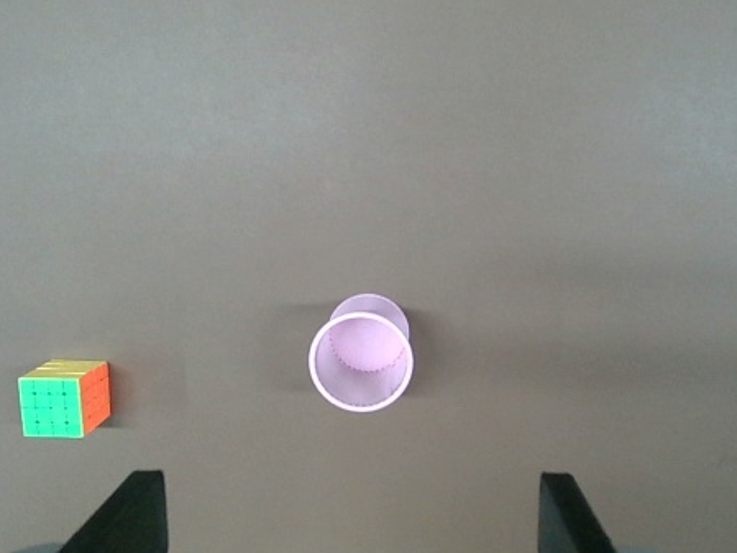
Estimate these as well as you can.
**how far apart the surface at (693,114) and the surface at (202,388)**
About 56.4cm, straight-line.

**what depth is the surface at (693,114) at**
Depth: 59.5cm.

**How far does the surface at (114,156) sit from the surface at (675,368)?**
I'd say 60.7cm.

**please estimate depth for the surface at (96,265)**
Roughly 66.3cm.

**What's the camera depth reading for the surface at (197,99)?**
Estimated at 62.9cm.

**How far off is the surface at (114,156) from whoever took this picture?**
64.4cm from the camera.

